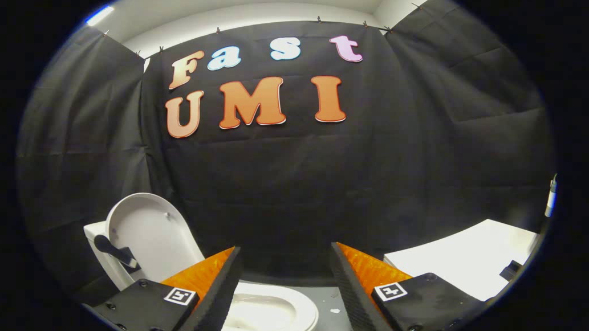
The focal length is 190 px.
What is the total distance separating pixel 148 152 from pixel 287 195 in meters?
1.077

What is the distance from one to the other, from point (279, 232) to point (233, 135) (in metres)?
0.724

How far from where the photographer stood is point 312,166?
1.043 meters

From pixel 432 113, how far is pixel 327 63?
2.474 feet

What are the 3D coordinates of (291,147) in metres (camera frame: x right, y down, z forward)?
(-0.016, -0.118, 1.048)

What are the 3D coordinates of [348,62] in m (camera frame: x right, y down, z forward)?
(0.364, -0.785, 1.021)

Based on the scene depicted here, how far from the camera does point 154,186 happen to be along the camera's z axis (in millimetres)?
1061

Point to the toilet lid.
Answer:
[153,235]

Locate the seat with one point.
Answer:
(280, 317)

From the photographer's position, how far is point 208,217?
110.2cm

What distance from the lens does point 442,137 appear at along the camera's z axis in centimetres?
83.1

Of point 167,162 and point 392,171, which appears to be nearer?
point 392,171

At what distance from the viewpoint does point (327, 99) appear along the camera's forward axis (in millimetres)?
1034

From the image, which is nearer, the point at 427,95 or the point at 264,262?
the point at 427,95

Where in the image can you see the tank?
(97,245)

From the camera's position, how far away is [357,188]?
1.028 metres

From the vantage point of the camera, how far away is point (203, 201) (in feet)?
3.609

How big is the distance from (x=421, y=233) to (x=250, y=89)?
5.125 ft

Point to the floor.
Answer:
[335,314]

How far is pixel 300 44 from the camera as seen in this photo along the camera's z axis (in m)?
1.038
